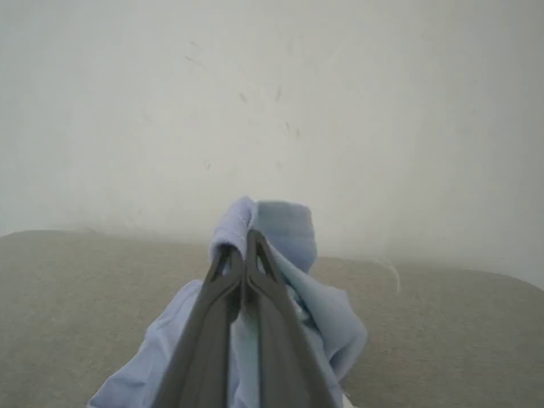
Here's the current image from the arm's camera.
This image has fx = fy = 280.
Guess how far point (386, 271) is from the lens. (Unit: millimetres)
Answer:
I'd estimate 473 millimetres.
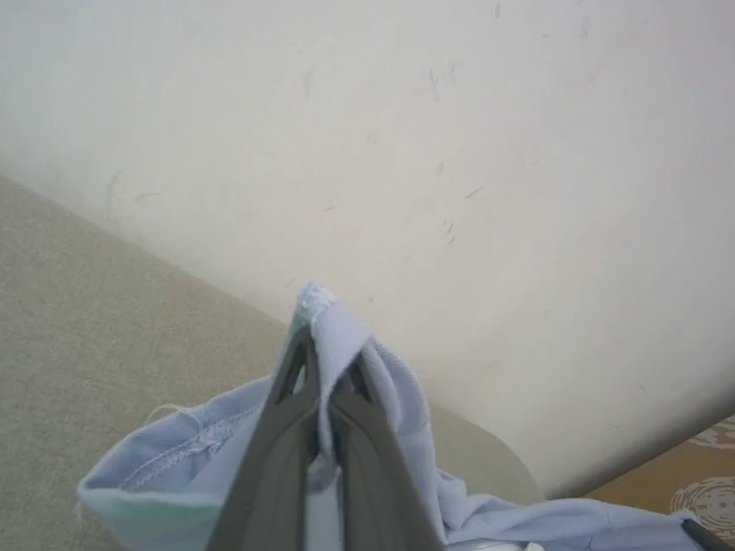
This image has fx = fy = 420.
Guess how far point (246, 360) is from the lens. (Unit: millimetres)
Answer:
I'd estimate 377 millimetres.
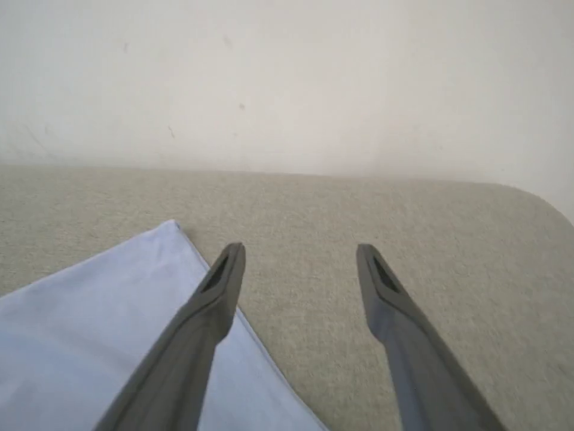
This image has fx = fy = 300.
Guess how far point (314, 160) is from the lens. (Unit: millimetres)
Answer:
I'd estimate 498 millimetres.
